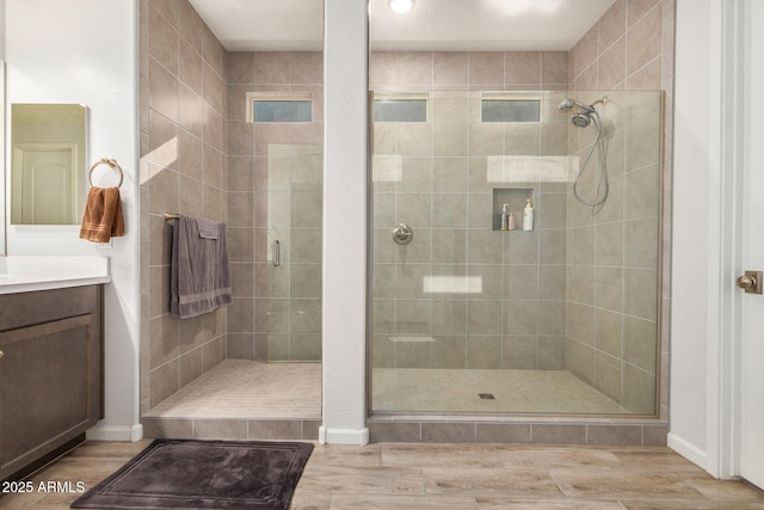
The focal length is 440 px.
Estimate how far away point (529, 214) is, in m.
2.238
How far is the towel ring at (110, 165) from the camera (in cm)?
215.2
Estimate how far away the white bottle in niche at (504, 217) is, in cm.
223.4
